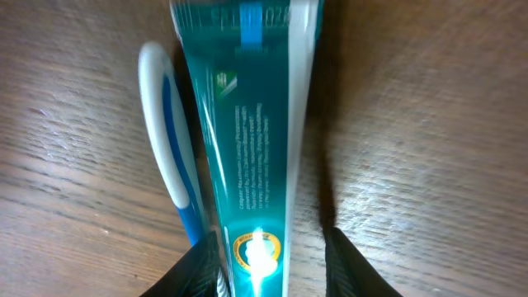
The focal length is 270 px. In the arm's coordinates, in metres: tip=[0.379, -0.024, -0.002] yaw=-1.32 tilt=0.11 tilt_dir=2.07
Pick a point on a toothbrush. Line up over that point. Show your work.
Toothbrush: at (166, 120)
Where the gripper would land: (261, 245)
Gap right in the image ≈ -0.027 m
Gap up in the image ≈ 0.046 m
Image right, in the arm's axes = (cos(yaw), sin(yaw)) = (cos(-1.32), sin(-1.32)) = (0.248, -0.969)
Image up, in the arm's axes = (-sin(yaw), cos(yaw)) = (0.969, 0.248)
Move = gap right * image right + gap up * image up = -0.027 * (0.248, -0.969) + 0.046 * (0.969, 0.248) = (0.038, 0.038) m
Goal = tip + move = (0.379, -0.024) + (0.038, 0.038) = (0.417, 0.014) m
Length of the move = sqrt(0.038^2 + 0.038^2) = 0.054 m
Lined up before the move (within 0.02 m)? 0.054 >= 0.02, so no
